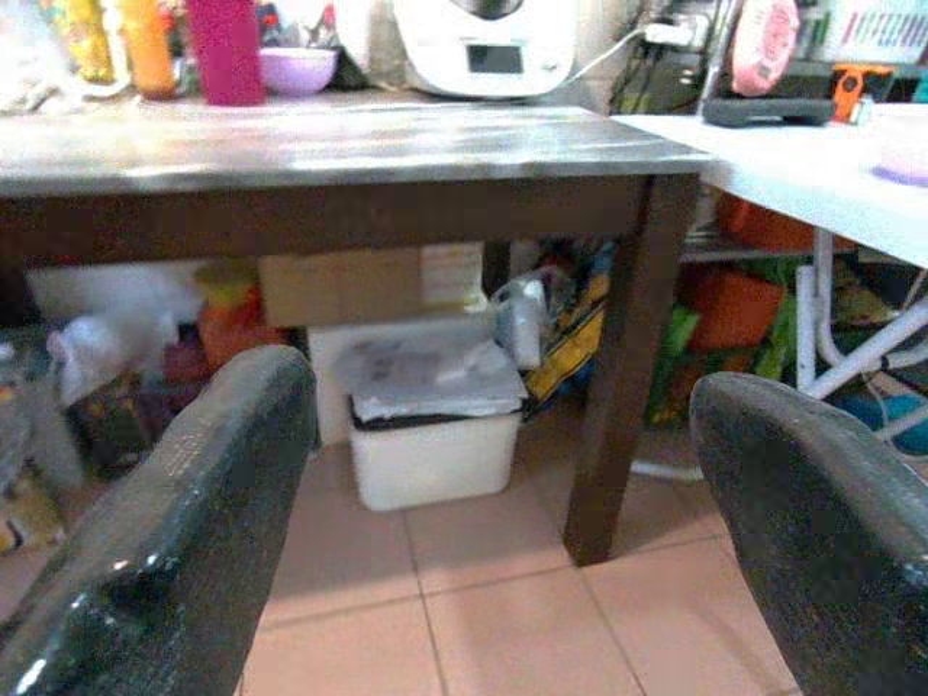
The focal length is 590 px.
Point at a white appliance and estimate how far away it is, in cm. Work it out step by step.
Location: (490, 50)
Opposite edges: (406, 49), (573, 49)
Size in the image = 573 − 406 = 167 px
True size ≈ 26.1 cm
Distance from the camera = focal length × true size ÷ size in the image = 590 × 26.1 ÷ 167 = 92.2 cm
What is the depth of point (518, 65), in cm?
91.6
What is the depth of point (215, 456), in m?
0.067
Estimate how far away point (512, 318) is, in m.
1.160
